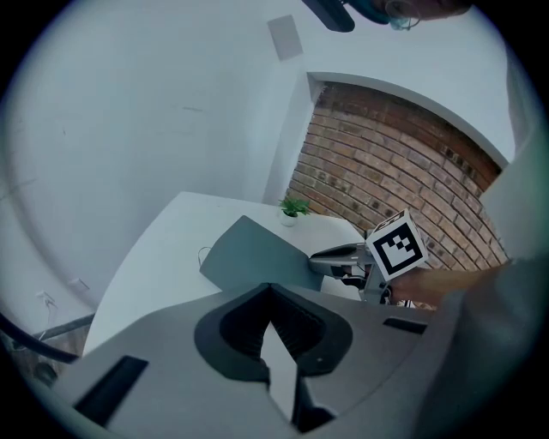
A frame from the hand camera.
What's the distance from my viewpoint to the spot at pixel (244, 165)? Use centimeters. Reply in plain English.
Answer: Looks like 68.1 cm.
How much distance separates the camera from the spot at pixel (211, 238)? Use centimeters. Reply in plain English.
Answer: Around 29.9 cm.
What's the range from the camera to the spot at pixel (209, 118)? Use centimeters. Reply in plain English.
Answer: 42.2 cm from the camera.
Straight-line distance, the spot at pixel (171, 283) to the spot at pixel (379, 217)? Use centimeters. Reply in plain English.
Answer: roughly 81.0 cm
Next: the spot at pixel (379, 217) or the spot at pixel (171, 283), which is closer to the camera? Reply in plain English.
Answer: The spot at pixel (171, 283) is the nearer one.
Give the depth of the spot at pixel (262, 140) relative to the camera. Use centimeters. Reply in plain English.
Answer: Looks like 62.7 cm.
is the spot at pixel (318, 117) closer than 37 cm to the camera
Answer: No
